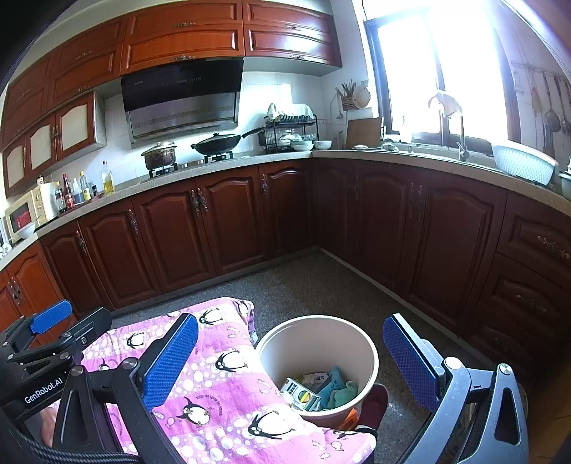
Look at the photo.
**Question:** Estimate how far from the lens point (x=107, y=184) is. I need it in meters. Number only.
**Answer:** 1.12

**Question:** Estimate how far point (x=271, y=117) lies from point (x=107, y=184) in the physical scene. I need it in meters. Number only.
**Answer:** 1.36

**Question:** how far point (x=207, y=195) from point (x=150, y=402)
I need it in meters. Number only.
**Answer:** 1.29

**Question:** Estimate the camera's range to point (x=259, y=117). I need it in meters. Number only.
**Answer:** 1.63

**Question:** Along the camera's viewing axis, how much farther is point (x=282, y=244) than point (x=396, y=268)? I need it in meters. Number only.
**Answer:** 0.54

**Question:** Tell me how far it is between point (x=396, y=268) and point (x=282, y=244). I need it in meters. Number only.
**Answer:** 0.83

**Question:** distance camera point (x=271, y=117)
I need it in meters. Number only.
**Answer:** 1.52

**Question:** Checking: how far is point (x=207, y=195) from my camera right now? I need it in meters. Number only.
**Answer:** 1.21

